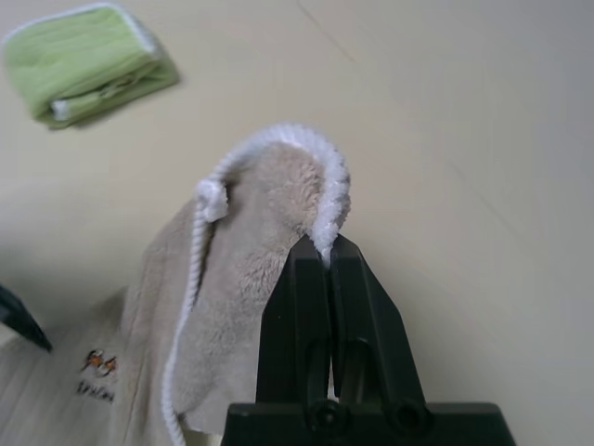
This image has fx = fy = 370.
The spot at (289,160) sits 138 millimeters from the camera.
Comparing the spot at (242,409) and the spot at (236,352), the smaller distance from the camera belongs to the spot at (242,409).
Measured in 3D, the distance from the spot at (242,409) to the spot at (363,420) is 21 millimeters.
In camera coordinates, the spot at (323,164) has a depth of 128 millimeters.
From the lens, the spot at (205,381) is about 160 millimeters away.
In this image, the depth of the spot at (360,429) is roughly 63 millimeters.
